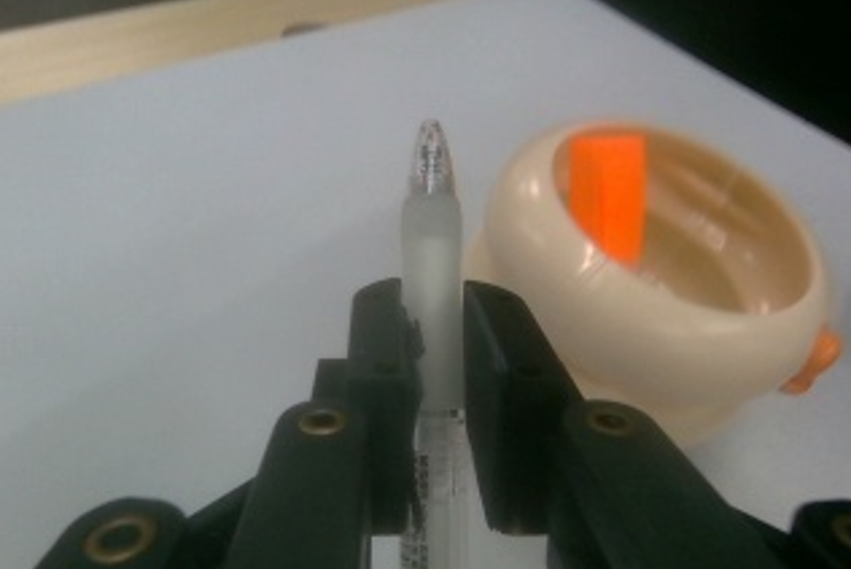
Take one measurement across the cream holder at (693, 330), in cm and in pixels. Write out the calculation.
Actual size ≈ 9.3 cm
Edge pixels: (530, 144), (774, 388)
Apparent size = √((774 - 530)² + (388 - 144)²) = 345 px
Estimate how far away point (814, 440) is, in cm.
24.9
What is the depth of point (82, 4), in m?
1.493
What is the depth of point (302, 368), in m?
0.225
